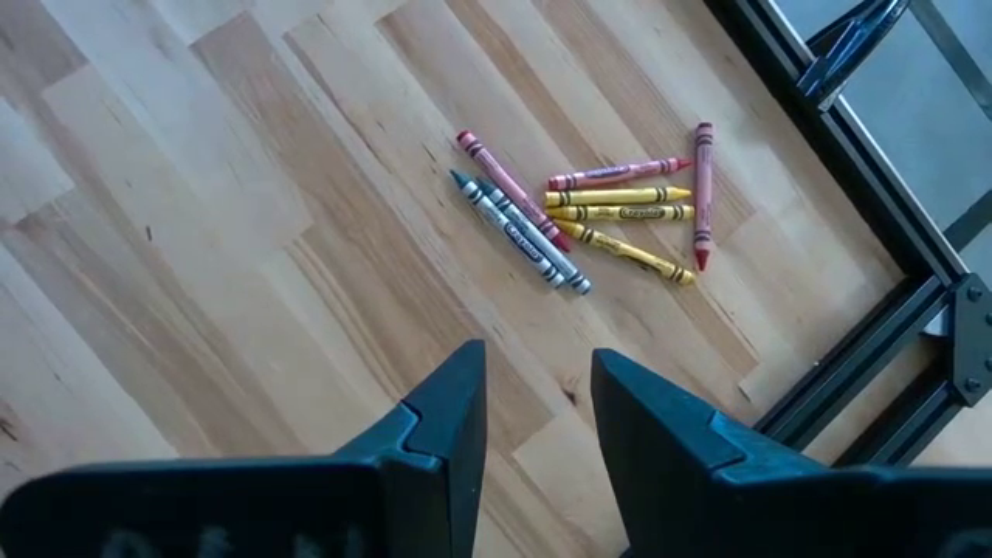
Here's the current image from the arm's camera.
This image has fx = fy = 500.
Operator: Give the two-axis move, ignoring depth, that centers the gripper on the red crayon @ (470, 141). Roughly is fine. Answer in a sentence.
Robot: Aligning the claw with the red crayon @ (470, 141) in the gripper's own frame takes 31mm to the left and 29mm up.
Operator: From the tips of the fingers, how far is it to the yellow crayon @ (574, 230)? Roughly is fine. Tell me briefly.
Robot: Straight-line range from the fingertips to the yellow crayon @ (574, 230): 193mm.
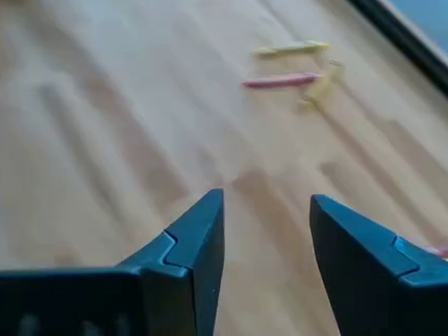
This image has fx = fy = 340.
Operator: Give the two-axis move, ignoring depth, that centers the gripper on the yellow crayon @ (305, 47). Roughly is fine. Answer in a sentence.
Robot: Aligning the claw with the yellow crayon @ (305, 47) in the gripper's own frame takes 69mm to the right and 25mm up.
